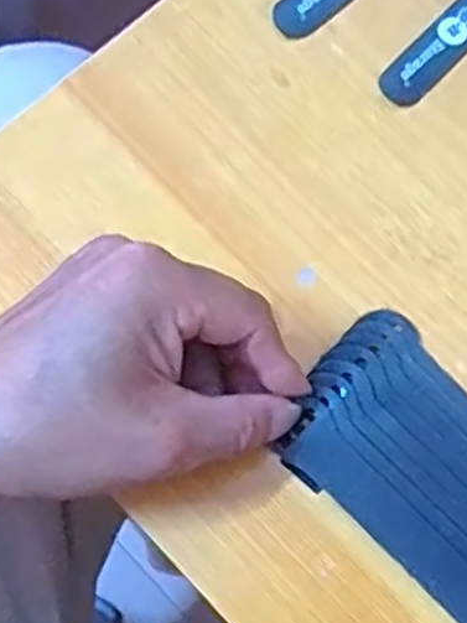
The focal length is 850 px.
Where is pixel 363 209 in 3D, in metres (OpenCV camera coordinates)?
(0.053, -0.041, 0.347)

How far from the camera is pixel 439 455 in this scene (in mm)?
315

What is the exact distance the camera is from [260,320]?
0.955 feet

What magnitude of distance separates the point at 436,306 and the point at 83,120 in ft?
0.54

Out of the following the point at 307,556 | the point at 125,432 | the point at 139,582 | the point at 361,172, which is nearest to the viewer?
the point at 125,432

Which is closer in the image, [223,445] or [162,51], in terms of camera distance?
[223,445]

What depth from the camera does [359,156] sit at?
1.165 ft

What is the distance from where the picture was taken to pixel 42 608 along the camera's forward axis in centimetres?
42.2

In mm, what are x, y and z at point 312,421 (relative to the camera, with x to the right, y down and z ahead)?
(30, 42, 319)

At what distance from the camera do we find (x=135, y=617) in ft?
2.54

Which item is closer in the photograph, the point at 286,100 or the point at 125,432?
the point at 125,432

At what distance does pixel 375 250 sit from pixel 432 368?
0.05m

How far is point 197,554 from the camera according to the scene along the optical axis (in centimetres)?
31.4

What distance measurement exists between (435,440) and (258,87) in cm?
16.5

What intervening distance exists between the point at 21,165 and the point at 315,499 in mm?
183

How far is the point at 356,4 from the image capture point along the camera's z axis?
381mm

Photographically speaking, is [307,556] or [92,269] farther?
[307,556]

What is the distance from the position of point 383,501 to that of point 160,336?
110mm

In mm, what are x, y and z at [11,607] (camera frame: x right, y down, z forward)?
(-106, 142, 412)

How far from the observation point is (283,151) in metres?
0.36

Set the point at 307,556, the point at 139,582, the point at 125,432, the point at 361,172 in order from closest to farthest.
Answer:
1. the point at 125,432
2. the point at 307,556
3. the point at 361,172
4. the point at 139,582

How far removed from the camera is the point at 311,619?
302 millimetres

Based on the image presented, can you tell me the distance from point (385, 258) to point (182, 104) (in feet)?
0.35
